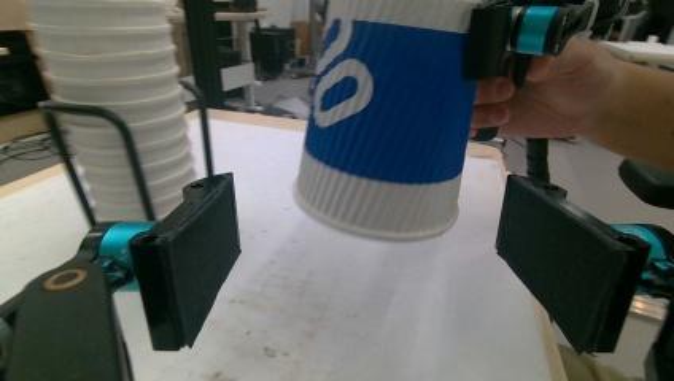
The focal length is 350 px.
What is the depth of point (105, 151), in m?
0.225
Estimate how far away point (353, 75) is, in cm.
11.6
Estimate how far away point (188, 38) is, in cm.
125.7
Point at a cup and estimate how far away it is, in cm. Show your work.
Pixel: (377, 183)
Opposite edges: (313, 103), (467, 125)
Apparent size = √((467 - 313)² + (125 - 103)²) = 156 px
Actual size ≈ 5.8 cm
Distance = focal length × actual size / apparent size = 350 × 5.8 / 156 = 13.0 cm
